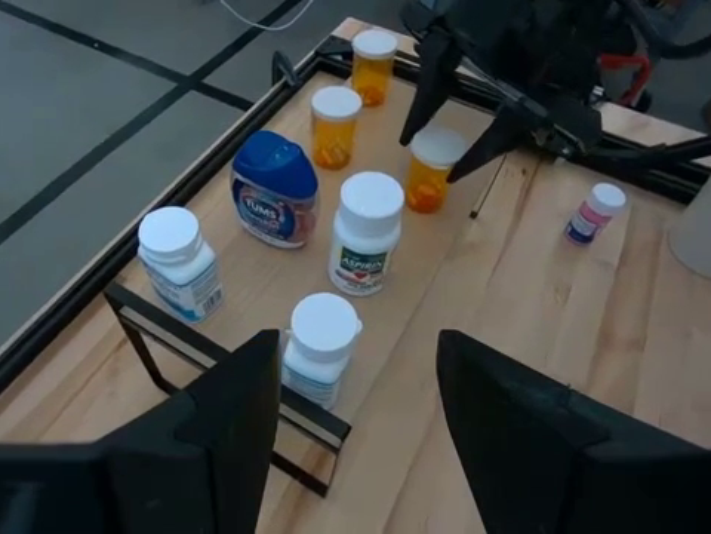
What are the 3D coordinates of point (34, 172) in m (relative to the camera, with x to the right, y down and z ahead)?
(-1.195, -0.351, 1.692)

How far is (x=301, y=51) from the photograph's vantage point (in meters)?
2.33

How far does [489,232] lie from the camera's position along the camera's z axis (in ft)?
2.12

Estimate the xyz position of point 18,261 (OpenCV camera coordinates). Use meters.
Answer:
(-1.093, -0.017, 1.468)

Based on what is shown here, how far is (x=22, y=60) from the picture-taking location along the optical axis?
208.1 centimetres

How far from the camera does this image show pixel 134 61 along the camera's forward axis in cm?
215.5

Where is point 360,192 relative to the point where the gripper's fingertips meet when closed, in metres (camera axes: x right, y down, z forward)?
(0.001, -0.071, 0.216)

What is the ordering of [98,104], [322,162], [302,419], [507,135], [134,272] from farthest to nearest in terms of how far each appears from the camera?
[98,104] > [134,272] > [322,162] > [507,135] > [302,419]

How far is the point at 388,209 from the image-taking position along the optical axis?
31.9cm

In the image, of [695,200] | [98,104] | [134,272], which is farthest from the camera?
[98,104]

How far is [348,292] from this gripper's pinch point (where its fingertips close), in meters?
0.28

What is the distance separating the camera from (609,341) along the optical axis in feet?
1.86

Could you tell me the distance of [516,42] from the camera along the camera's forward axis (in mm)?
342

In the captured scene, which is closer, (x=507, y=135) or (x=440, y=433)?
(x=507, y=135)

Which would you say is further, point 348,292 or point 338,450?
point 348,292

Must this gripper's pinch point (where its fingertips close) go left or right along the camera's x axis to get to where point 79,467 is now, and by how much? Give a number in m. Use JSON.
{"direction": "left", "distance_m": 0.022}

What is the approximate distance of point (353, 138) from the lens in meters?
0.46

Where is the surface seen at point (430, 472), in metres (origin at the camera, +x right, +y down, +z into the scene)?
(0.070, 0.195, 0.458)

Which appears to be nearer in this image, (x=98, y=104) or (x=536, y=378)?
(x=536, y=378)

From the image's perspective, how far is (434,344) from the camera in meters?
0.54

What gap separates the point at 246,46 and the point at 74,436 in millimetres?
2267

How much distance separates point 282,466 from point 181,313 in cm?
18.7

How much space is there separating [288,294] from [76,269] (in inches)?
54.59

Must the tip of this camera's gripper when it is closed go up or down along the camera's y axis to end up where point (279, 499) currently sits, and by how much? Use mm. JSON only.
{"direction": "down", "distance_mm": 189}

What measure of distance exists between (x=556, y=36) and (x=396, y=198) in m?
0.16

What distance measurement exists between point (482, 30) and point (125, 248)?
42.7 cm

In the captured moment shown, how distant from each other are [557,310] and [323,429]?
394 mm
